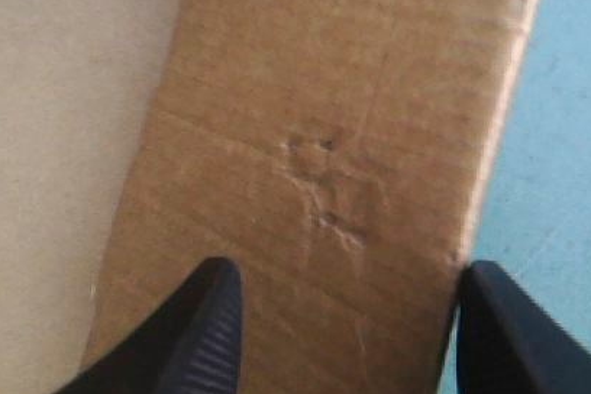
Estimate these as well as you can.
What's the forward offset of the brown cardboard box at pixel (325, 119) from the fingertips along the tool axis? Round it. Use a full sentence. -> The remaining forward travel before the fingers are even with the brown cardboard box at pixel (325, 119) is 0.03 m.
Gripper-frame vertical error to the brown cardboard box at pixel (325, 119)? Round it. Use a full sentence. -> The TCP, moving up or down in the tool frame to center on the brown cardboard box at pixel (325, 119), needs to go 0.02 m up.
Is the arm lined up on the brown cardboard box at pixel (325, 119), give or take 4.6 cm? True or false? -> true
